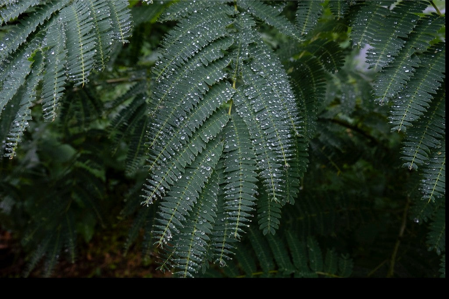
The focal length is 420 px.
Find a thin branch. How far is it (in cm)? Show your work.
Pixel: (398, 239)
Opposite edges: (389, 276), (409, 198)
Size in the image = √((409 - 389)² + (276 - 198)²) = 81 px
Real size ≈ 11.6 cm
Distance = focal length · real size / size in the image = 420 · 11.6 / 81 = 60.1 cm
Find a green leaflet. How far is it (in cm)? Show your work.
Pixel: (239, 175)
Opposite edges: (237, 114), (239, 238)
Size in the image = √((239 - 237)² + (238 - 114)²) = 124 px
Real size ≈ 10.7 cm
Distance = focal length · real size / size in the image = 420 · 10.7 / 124 = 36.2 cm
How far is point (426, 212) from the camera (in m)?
0.472
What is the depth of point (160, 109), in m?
0.373
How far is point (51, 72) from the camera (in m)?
0.366
